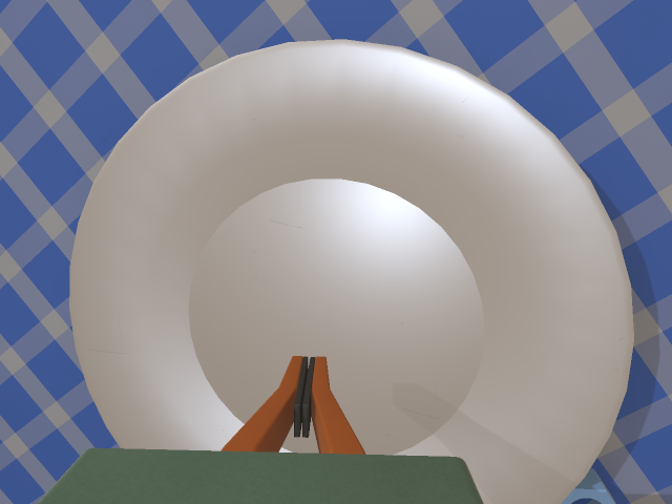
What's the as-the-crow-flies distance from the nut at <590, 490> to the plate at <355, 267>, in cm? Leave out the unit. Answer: 14.4
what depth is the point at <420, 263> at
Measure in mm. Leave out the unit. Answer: 193
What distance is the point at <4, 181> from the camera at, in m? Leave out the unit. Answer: 0.225
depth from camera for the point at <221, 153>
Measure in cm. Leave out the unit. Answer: 19.1
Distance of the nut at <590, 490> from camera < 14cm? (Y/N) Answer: N
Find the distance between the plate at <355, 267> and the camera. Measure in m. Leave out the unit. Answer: 0.199
